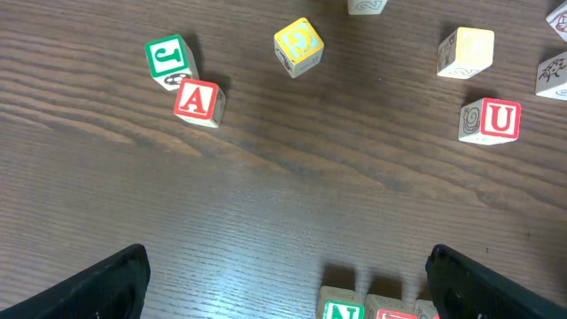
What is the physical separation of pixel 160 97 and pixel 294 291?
20.5 cm

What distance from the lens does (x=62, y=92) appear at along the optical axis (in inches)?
10.06

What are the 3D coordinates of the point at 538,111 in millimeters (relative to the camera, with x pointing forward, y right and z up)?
(253, 224, 44)

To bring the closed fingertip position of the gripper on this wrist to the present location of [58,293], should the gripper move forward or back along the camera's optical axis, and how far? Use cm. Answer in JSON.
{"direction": "back", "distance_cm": 3.1}

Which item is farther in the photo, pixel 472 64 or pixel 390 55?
pixel 390 55

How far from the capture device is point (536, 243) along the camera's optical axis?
244 mm

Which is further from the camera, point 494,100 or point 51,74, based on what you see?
point 51,74

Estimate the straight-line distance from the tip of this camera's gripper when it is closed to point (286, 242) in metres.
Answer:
0.154

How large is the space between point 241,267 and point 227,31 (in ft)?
0.684

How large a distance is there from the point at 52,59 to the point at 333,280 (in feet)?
1.041

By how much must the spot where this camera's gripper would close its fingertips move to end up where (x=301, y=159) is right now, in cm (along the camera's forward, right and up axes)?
(15.5, 1.5, 3.5)

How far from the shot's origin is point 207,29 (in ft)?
0.851

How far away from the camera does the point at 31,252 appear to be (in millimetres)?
244

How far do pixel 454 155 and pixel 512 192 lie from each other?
5.9 cm

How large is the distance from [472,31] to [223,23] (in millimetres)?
210

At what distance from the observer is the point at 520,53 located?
0.257 meters

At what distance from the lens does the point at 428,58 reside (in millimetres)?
257

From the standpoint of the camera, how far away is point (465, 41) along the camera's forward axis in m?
0.227

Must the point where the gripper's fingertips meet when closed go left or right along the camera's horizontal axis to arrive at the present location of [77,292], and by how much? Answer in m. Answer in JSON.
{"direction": "left", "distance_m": 0.047}

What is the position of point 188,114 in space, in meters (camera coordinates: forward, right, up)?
(0.222, -0.075, 0.035)

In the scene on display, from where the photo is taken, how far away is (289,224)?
246 mm

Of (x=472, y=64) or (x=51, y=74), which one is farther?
(x=51, y=74)

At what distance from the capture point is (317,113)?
25.3cm

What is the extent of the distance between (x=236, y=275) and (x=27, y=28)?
29.2 centimetres

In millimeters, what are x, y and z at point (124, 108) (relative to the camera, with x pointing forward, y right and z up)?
(254, -144, 46)
